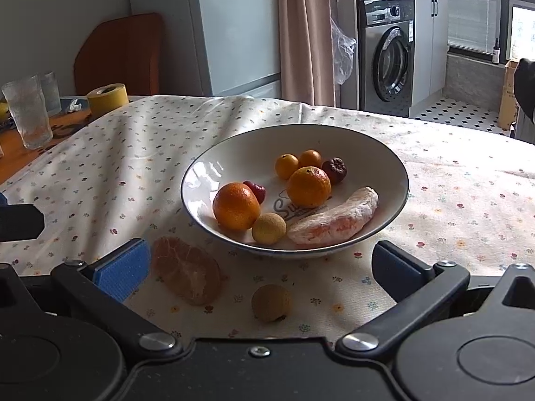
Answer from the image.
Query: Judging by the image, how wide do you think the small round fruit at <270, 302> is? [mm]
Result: Looks like 27 millimeters.
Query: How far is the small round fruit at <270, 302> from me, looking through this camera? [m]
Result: Roughly 0.216 meters from the viewpoint.
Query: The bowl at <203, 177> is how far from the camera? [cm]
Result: 33.9 centimeters from the camera.
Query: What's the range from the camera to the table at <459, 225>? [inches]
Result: The camera is 10.8 inches from the table at <459, 225>.
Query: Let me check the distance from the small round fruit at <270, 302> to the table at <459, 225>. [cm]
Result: Close to 18.7 centimeters.
